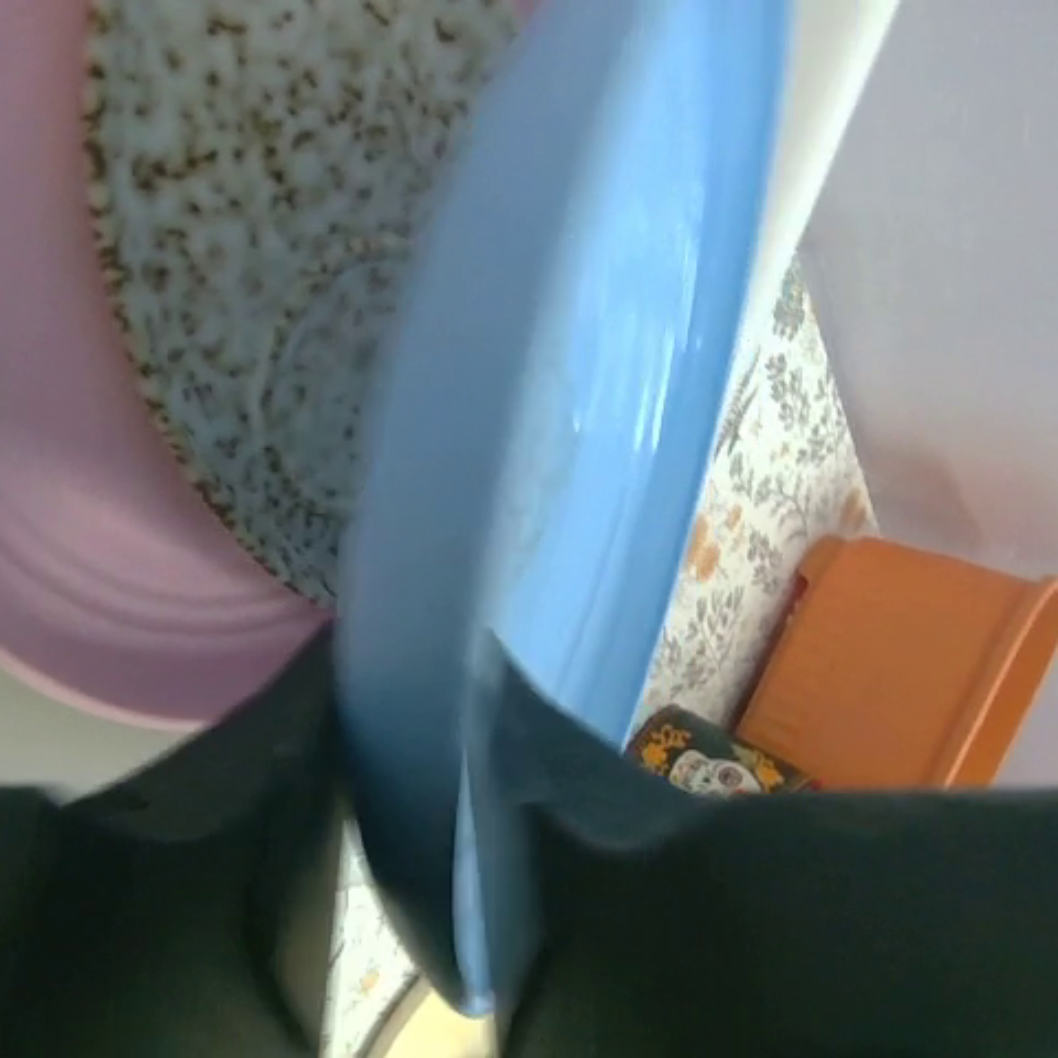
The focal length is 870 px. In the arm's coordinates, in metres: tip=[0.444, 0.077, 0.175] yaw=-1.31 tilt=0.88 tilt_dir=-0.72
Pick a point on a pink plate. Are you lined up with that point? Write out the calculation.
Pink plate: pixel (7, 468)
Where the gripper would land if lowered vertically: (236, 550)
Gap right in the picture: about -0.040 m
Gap up in the picture: about 0.026 m
Picture right, in the arm's axes = (cos(yaw), sin(yaw)) = (cos(-1.31), sin(-1.31)) = (0.258, -0.966)
Picture up, in the arm's axes = (-sin(yaw), cos(yaw)) = (0.966, 0.258)
Move = gap right * picture right + gap up * picture up = -0.040 * (0.258, -0.966) + 0.026 * (0.966, 0.258) = (0.015, 0.045) m
New position = tip + move = (0.444, 0.077) + (0.015, 0.045) = (0.459, 0.122) m
Length of the move = sqrt(0.015^2 + 0.045^2) = 0.047 m
Lined up (within 0.02 m)? 0.047 >= 0.02, so no
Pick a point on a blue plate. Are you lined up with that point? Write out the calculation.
Blue plate: pixel (596, 120)
Where the gripper would land if lowered vertically: (236, 550)
Gap right in the picture: about -0.010 m, after correcting for the viewing angle (in raw pixels, the point is right of the landing spot)
Gap up in the picture: about 0.081 m
Picture right, in the arm's axes = (cos(yaw), sin(yaw)) = (cos(-1.31), sin(-1.31)) = (0.258, -0.966)
Picture up, in the arm's axes = (-sin(yaw), cos(yaw)) = (0.966, 0.258)
Move = gap right * picture right + gap up * picture up = -0.010 * (0.258, -0.966) + 0.081 * (0.966, 0.258) = (0.076, 0.031) m
New position = tip + move = (0.444, 0.077) + (0.076, 0.031) = (0.520, 0.108) m
Length of the move = sqrt(0.076^2 + 0.031^2) = 0.082 m
Lined up (within 0.02 m)? 0.082 >= 0.02, so no
